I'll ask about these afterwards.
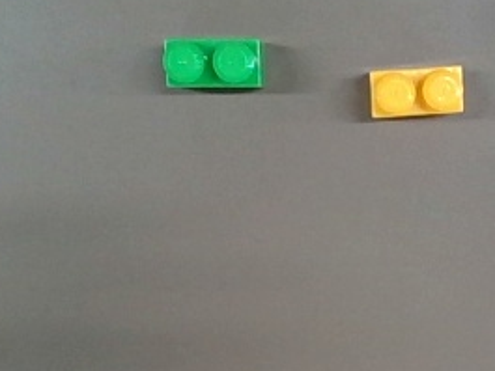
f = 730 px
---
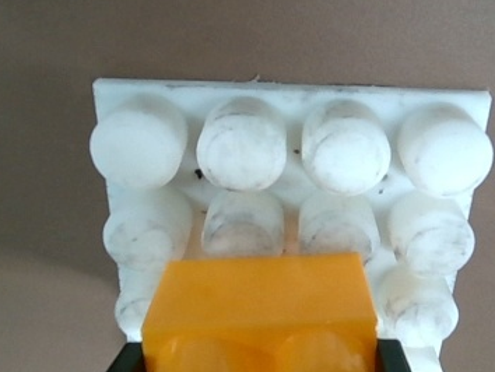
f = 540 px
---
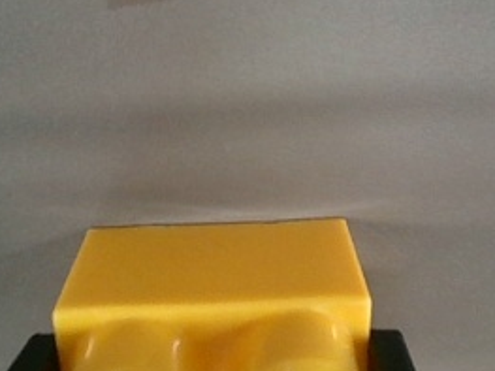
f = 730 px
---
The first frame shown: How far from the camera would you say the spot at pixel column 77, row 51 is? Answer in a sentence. Relative to the camera, the spot at pixel column 77, row 51 sits at a depth of 55.3 cm.
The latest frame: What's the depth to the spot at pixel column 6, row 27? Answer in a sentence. The distance from the camera to the spot at pixel column 6, row 27 is 16.3 cm.
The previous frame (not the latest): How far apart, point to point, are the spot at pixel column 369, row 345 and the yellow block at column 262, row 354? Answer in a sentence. As the crow flies, the spot at pixel column 369, row 345 to the yellow block at column 262, row 354 is 2.9 cm.
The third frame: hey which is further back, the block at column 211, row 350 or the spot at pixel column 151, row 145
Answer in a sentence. Between the block at column 211, row 350 and the spot at pixel column 151, row 145, the object deeper in the scene is the spot at pixel column 151, row 145.
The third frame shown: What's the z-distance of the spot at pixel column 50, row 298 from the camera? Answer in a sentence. The estimated depth of the spot at pixel column 50, row 298 from the camera is 18.8 cm.
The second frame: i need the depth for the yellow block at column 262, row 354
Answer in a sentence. The distance from the camera to the yellow block at column 262, row 354 comes out to 14.5 cm.
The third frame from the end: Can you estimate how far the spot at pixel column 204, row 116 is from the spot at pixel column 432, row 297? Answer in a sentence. The distance from the spot at pixel column 432, row 297 to the spot at pixel column 204, row 116 is 21.8 cm.
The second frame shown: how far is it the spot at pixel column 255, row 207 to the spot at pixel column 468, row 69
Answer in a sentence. A straight line from the spot at pixel column 255, row 207 to the spot at pixel column 468, row 69 would be 8.5 cm long.
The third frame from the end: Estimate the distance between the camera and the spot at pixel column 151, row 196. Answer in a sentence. From the look of it, the spot at pixel column 151, row 196 is 55.9 cm from the camera.
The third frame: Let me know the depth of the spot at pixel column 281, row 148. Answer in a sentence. From the look of it, the spot at pixel column 281, row 148 is 17.5 cm from the camera.
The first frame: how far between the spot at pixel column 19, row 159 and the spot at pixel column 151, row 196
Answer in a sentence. A straight line from the spot at pixel column 19, row 159 to the spot at pixel column 151, row 196 would be 9.8 cm long.
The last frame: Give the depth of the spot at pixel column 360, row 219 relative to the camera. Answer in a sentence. Measured from the camera, the spot at pixel column 360, row 219 is 18.3 cm away.
